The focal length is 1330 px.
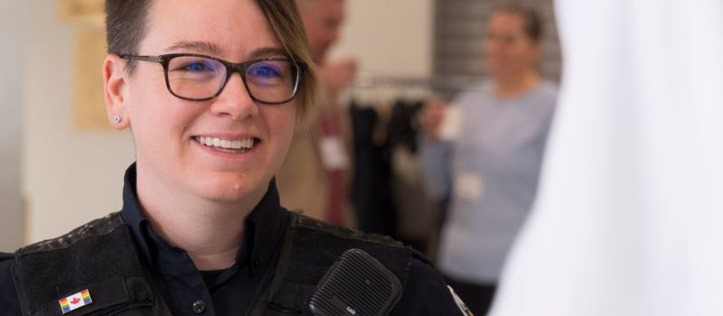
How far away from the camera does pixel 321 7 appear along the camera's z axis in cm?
408

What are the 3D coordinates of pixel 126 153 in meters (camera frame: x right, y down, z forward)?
(-0.39, -0.01, 2.18)

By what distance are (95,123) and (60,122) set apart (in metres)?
0.24

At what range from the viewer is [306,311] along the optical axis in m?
1.66

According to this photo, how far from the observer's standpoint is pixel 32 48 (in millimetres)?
3042

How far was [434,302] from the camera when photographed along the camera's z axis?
1.77 metres

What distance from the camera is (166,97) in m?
1.67

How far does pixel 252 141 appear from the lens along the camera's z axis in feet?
5.57

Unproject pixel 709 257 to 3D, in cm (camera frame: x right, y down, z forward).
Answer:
(23, 7, 89)

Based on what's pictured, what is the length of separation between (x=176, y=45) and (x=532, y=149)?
2.95 meters

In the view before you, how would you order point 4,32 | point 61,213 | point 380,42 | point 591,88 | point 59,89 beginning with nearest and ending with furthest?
1. point 591,88
2. point 61,213
3. point 59,89
4. point 4,32
5. point 380,42

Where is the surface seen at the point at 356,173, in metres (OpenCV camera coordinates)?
(-0.02, 0.07, 6.18)

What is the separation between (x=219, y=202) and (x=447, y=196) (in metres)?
3.65

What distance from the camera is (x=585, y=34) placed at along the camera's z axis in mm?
939

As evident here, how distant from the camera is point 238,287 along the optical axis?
1687mm

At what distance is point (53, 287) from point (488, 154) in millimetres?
3024

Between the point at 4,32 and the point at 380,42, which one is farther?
the point at 380,42

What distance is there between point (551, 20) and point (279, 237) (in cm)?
660

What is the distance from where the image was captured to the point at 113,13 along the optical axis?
180 cm

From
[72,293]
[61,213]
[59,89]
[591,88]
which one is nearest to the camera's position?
[591,88]

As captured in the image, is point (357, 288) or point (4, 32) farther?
point (4, 32)

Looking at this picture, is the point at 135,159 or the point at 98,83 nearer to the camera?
the point at 135,159

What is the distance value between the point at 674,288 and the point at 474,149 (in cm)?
373
